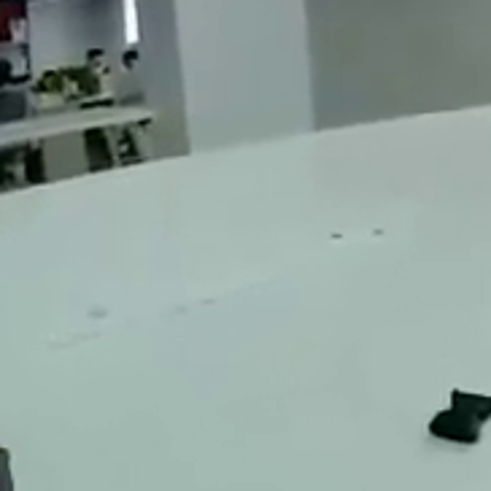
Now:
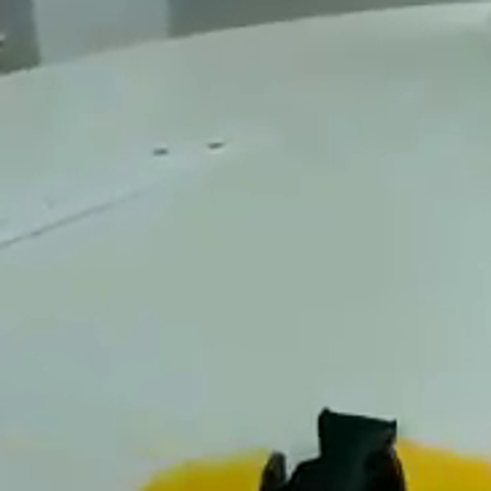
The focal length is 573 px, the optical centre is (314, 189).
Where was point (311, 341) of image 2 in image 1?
[438, 364]
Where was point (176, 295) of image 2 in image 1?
[350, 335]
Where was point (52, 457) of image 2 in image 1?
[274, 421]
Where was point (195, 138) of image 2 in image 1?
[354, 227]
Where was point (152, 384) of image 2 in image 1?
[337, 385]
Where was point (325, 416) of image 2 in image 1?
[443, 399]
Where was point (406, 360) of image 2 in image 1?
out of view
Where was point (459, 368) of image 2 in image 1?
out of view
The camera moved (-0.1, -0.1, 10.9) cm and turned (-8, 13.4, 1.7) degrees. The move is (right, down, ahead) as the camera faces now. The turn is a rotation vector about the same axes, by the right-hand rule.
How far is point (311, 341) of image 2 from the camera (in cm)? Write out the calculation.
Same point in image 1: (438, 364)
Lens distortion: too large to triangulate
Depth ≈ 17.7 cm
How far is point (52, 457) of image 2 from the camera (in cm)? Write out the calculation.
Same point in image 1: (274, 421)
Lens distortion: too large to triangulate
Depth ≈ 12.9 cm
